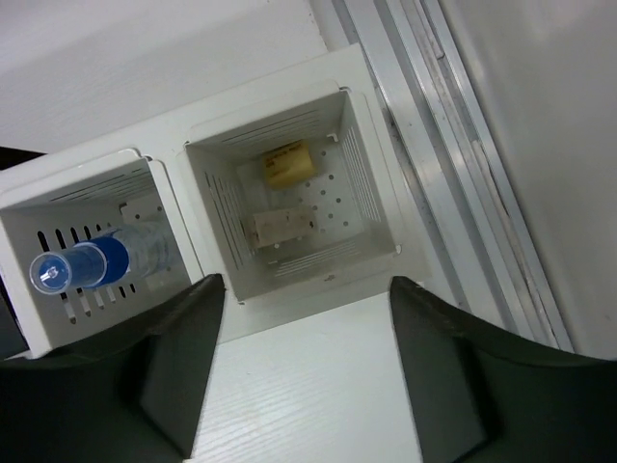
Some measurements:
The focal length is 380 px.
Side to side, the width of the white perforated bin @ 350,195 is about 9 cm.
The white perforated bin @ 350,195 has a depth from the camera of 26 cm.
